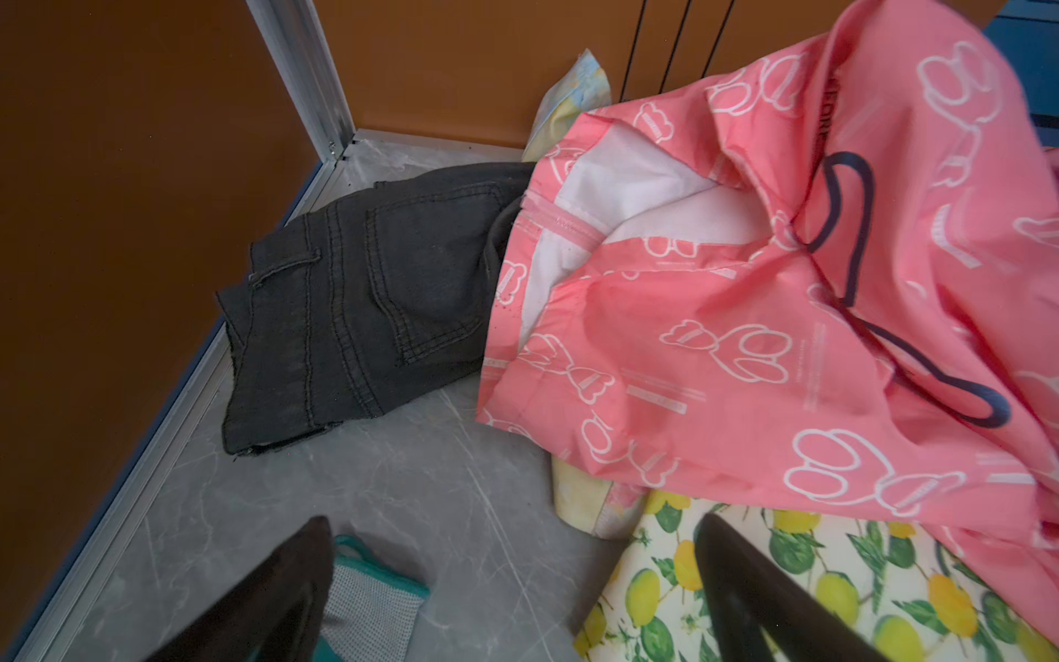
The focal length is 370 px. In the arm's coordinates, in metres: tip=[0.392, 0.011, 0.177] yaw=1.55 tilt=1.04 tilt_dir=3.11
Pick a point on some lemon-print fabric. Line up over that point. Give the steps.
Lemon-print fabric: pixel (877, 571)
Going straight down, the gripper lands at: (508, 565)
Gap right in the picture ≈ 0.181 m
Gap up in the picture ≈ -0.006 m
Picture right, in the arm's axes = (cos(yaw), sin(yaw)) = (cos(1.55), sin(1.55)) = (0.021, 1.000)
Picture up, in the arm's axes = (-sin(yaw), cos(yaw)) = (-1.000, 0.021)
Move = gap right · picture right + gap up · picture up = 0.181 · (0.021, 1.000) + (-0.006) · (-1.000, 0.021) = (0.010, 0.181) m
Target = tip + move = (0.392, 0.011) + (0.010, 0.181) = (0.402, 0.192) m
Distance to move = √(0.010² + 0.181²) = 0.181 m
Lined up before the move (within 0.02 m)? 0.181 ≥ 0.02, so no
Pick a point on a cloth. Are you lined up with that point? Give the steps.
Cloth: pixel (774, 320)
Going straight down, the gripper lands at: (508, 565)
Gap right in the picture ≈ 0.149 m
Gap up in the picture ≈ 0.106 m
Picture right, in the arm's axes = (cos(yaw), sin(yaw)) = (cos(1.55), sin(1.55)) = (0.021, 1.000)
Picture up, in the arm's axes = (-sin(yaw), cos(yaw)) = (-1.000, 0.021)
Move = gap right · picture right + gap up · picture up = 0.149 · (0.021, 1.000) + 0.106 · (-1.000, 0.021) = (-0.103, 0.151) m
Target = tip + move = (0.392, 0.011) + (-0.103, 0.151) = (0.289, 0.162) m
Distance to move = √((-0.103)² + 0.151²) = 0.183 m
Lined up (within 0.02 m)? 0.183 ≥ 0.02, so no
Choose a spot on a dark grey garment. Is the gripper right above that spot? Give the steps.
Dark grey garment: pixel (358, 311)
Going straight down, the gripper lands at: (508, 565)
Gap right in the picture ≈ -0.105 m
Gap up in the picture ≈ 0.141 m
Picture right, in the arm's axes = (cos(yaw), sin(yaw)) = (cos(1.55), sin(1.55)) = (0.021, 1.000)
Picture up, in the arm's axes = (-sin(yaw), cos(yaw)) = (-1.000, 0.021)
Move = gap right · picture right + gap up · picture up = -0.105 · (0.021, 1.000) + 0.141 · (-1.000, 0.021) = (-0.143, -0.102) m
Target = tip + move = (0.392, 0.011) + (-0.143, -0.102) = (0.249, -0.091) m
Distance to move = √((-0.143)² + (-0.102)²) = 0.176 m
Lined up (within 0.02 m)? 0.176 ≥ 0.02, so no
